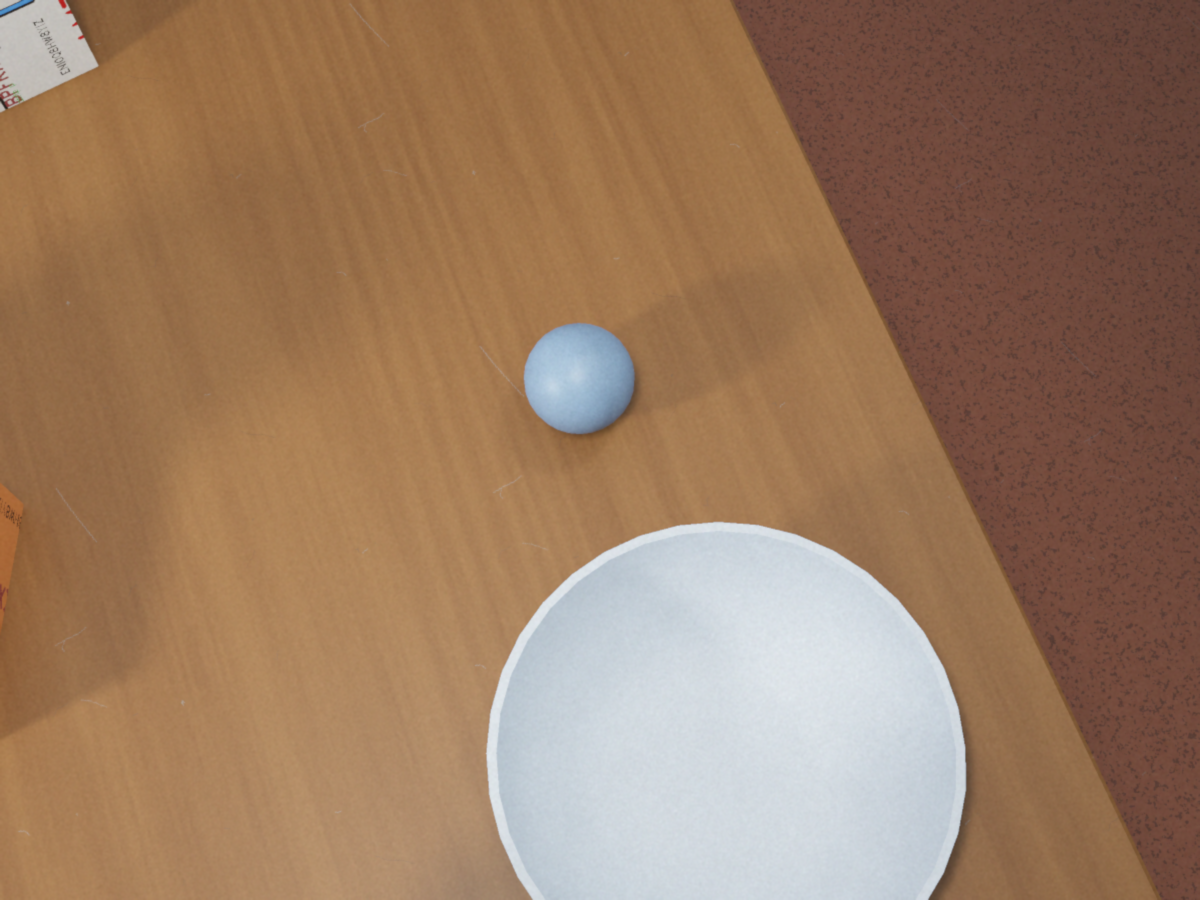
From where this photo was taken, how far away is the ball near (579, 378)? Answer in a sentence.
The ball near (579, 378) lies at roughly 21.6 in from the camera.

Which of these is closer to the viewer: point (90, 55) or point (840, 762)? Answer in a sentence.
For point (90, 55) versus point (840, 762), closer to the camera is point (840, 762).

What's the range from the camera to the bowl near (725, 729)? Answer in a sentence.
In camera coordinates, the bowl near (725, 729) has a depth of 21.4 in.

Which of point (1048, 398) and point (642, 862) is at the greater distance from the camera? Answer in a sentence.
Of point (1048, 398) and point (642, 862), the one farther from the camera is point (1048, 398).

